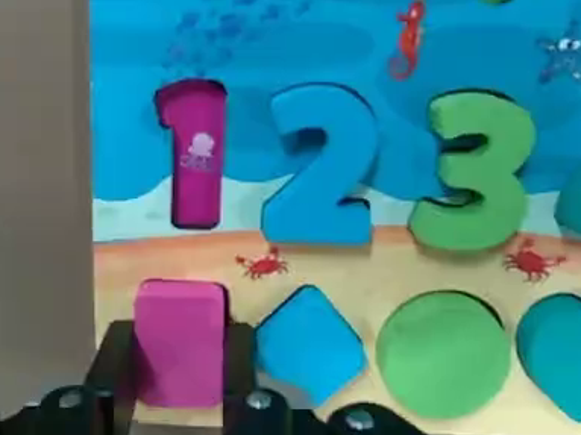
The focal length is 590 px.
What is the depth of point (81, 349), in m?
0.165
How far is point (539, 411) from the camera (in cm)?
16.1
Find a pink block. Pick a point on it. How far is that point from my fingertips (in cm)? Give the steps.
Where the fingertips would meet: at (182, 353), depth ≈ 15.6 cm
Pink block: at (179, 344), depth ≈ 14.9 cm
Forward = object depth − fingertip depth = 14.9 − 15.6 = -0.7 cm
Right of the fingertips ≈ 0.0 cm
Down from the fingertips ≈ -0.4 cm
Total distance = √(forward² + right² + down²) = √((-0.7)² + 0.0² + (-0.4)²) = 0.8 cm
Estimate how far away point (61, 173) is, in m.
0.152
